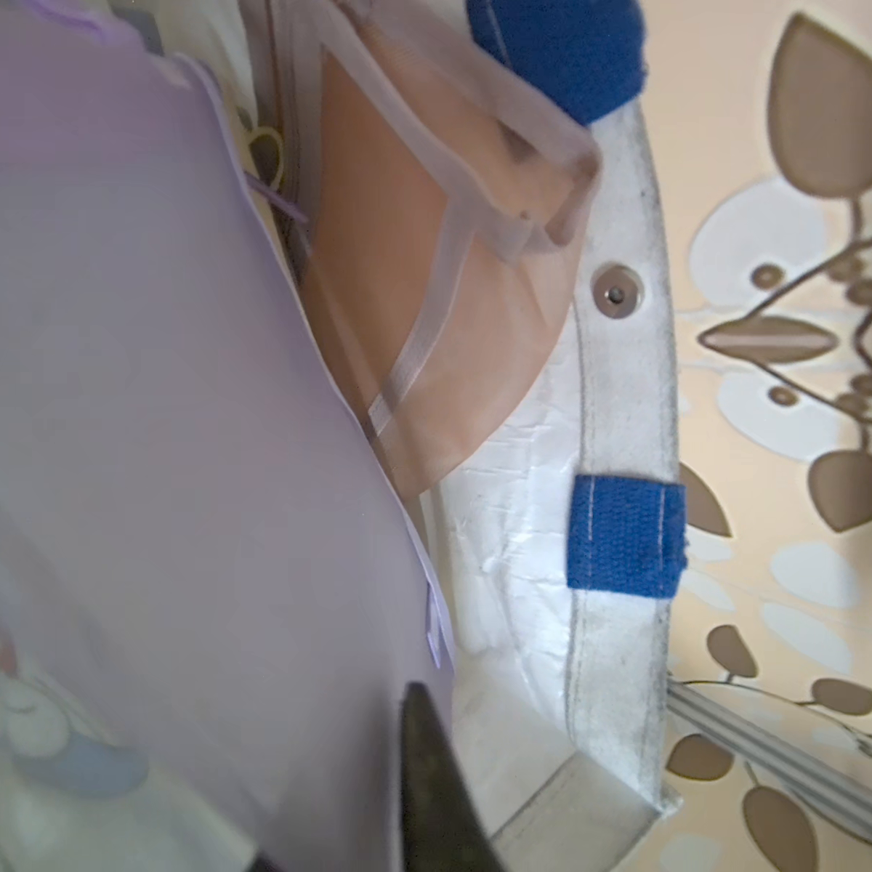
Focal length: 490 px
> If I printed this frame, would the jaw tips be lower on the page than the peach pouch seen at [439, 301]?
Yes.
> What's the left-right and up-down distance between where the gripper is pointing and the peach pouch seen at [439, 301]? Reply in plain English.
Move 1.9 centimeters right and 5.4 centimeters up.
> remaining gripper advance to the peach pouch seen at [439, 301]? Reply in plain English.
9.0 centimeters in the pointing direction.
